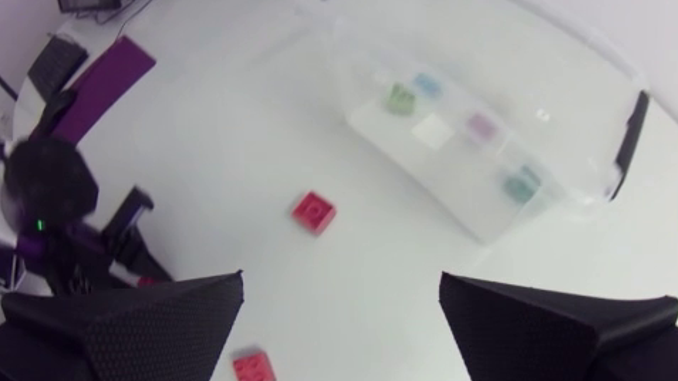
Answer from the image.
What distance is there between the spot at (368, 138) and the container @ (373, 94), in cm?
6.9 cm
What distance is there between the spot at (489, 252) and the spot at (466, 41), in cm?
33.3 cm
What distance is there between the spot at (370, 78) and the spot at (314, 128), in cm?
12.5 cm
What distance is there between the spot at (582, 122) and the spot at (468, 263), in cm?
28.6 cm
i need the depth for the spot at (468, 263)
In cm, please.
30.2 cm
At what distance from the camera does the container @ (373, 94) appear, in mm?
317 mm
